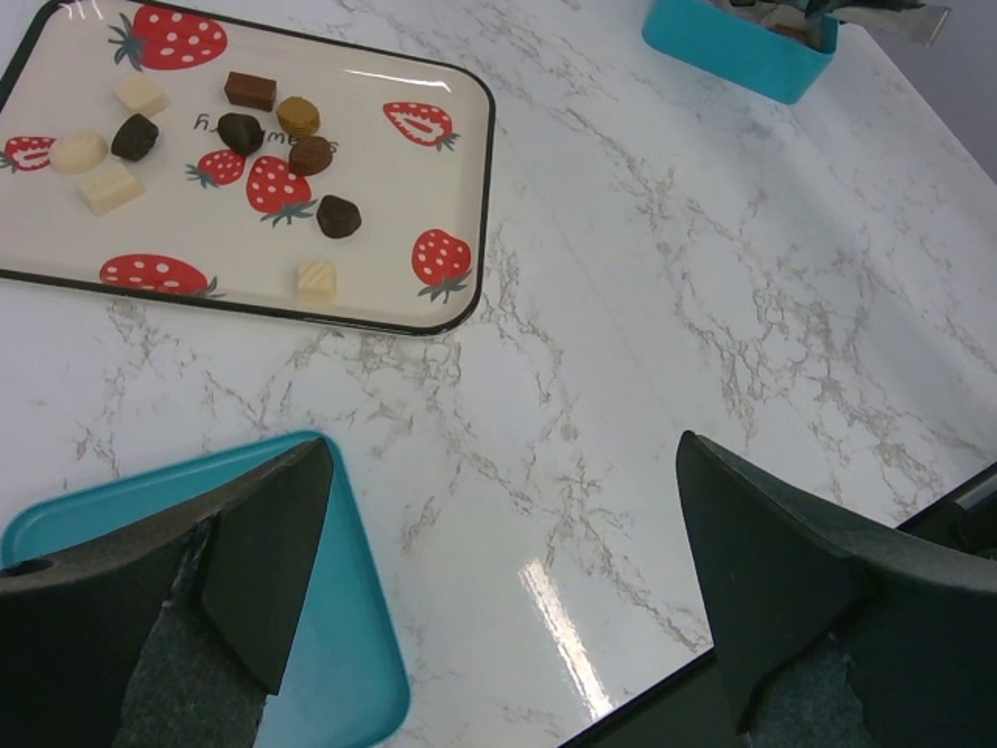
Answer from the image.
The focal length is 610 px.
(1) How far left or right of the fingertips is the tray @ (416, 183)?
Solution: 2.7 in left
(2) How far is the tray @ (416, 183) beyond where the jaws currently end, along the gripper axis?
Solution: 13.7 in
